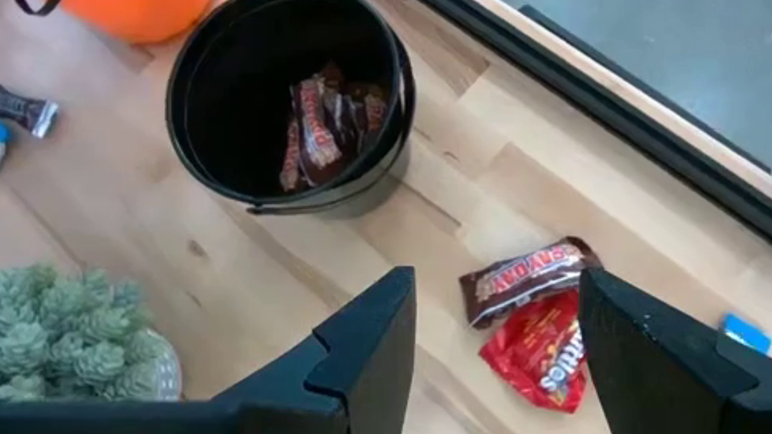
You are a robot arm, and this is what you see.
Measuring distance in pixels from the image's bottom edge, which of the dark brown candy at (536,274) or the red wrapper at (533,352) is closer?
The red wrapper.
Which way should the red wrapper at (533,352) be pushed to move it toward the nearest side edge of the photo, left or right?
Right.
